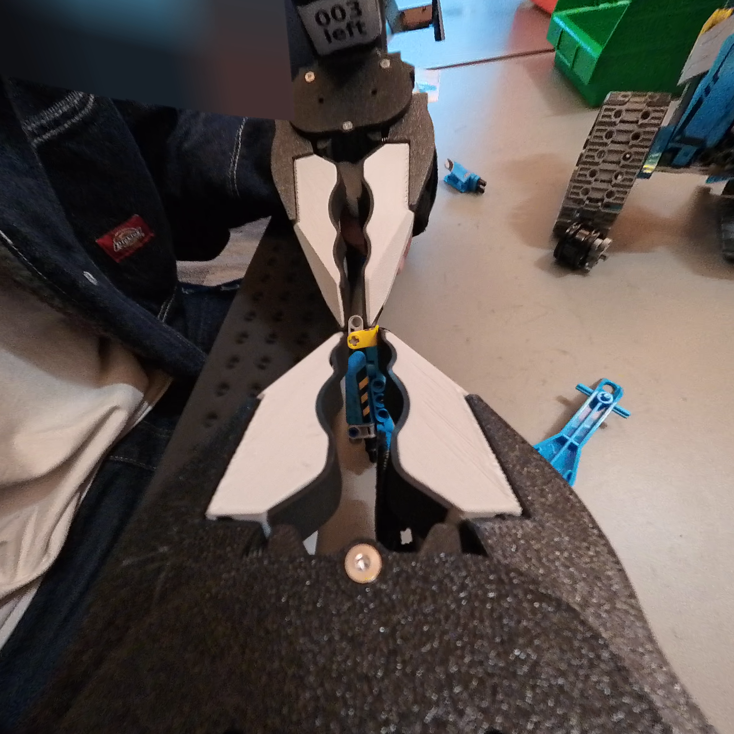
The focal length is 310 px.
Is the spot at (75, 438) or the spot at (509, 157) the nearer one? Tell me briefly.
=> Closer: the spot at (75, 438)
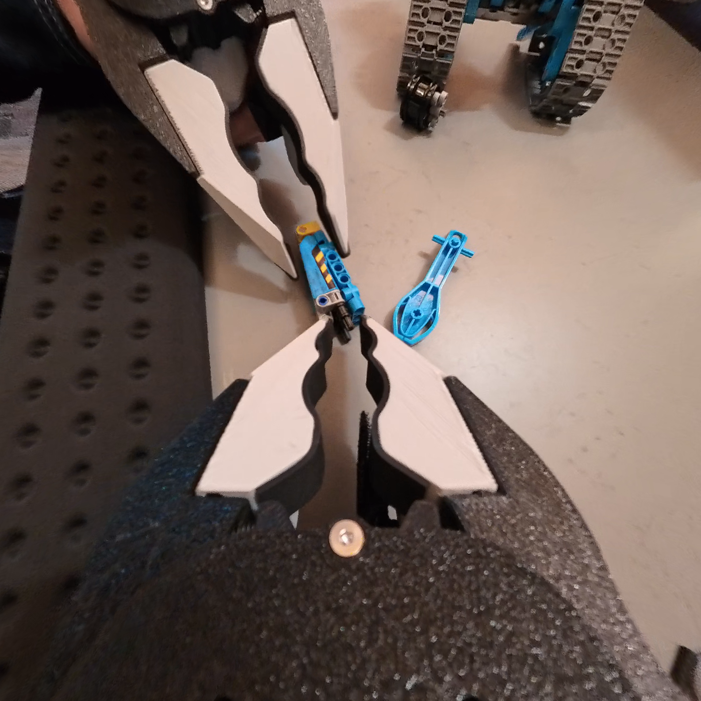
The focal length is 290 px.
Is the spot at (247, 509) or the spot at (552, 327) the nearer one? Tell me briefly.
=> Closer: the spot at (247, 509)
